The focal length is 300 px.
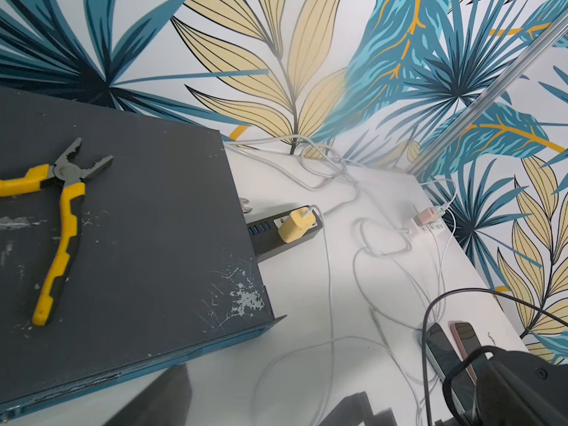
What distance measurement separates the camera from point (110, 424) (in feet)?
0.256

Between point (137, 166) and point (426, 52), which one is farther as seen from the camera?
point (426, 52)

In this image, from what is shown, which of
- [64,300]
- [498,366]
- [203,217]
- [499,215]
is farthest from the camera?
[499,215]

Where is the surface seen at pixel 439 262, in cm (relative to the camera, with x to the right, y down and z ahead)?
(40.5, 12.2, 72.4)

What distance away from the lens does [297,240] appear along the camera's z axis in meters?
0.486

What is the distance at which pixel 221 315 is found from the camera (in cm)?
33.9

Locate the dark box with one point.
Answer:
(137, 240)

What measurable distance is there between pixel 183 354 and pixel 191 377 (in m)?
0.036

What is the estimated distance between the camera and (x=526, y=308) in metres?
0.750

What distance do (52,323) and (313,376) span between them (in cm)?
27.9

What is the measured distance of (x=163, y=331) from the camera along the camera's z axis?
30.7 cm

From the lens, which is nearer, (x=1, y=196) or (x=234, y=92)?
(x=1, y=196)

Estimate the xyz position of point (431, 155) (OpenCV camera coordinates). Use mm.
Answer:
(504, -182, 946)

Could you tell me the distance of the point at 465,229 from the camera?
88.1 cm

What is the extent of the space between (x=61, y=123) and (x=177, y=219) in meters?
0.151

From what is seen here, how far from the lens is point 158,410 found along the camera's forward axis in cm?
8.7

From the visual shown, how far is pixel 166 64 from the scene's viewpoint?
44.5 cm

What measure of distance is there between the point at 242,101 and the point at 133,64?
0.166 m
